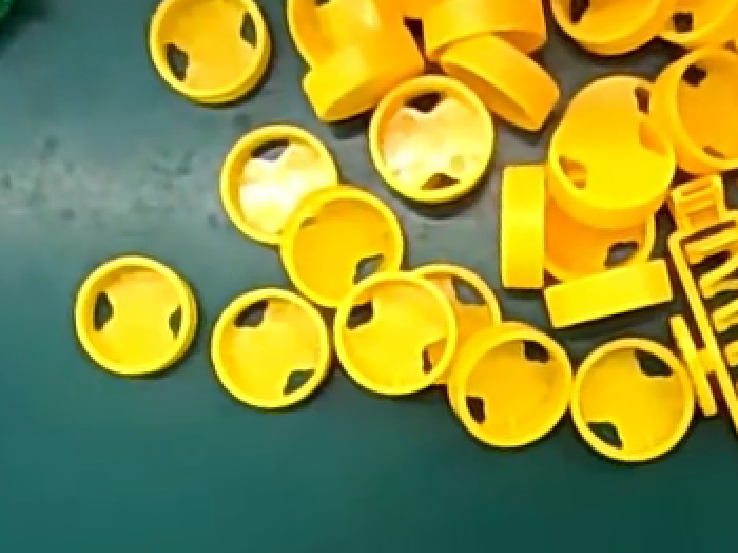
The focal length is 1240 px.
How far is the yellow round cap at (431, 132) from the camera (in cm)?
20.0
